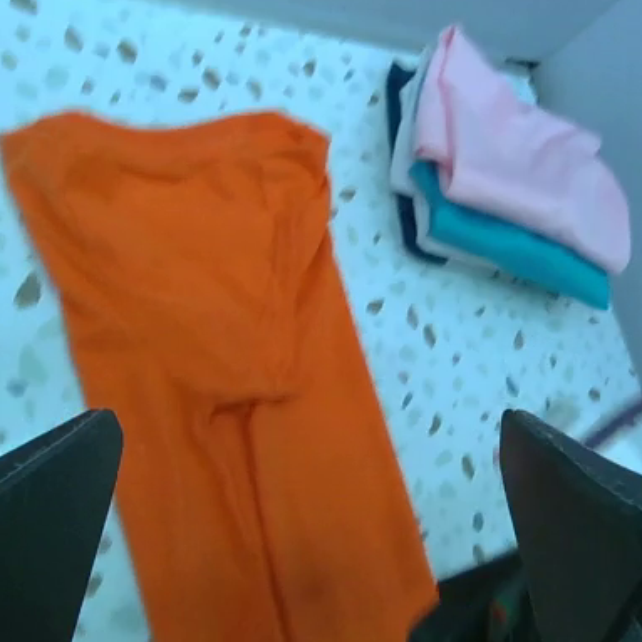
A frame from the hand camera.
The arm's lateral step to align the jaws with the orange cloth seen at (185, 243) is 10.3 cm left.
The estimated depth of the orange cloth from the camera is 46.9 cm.
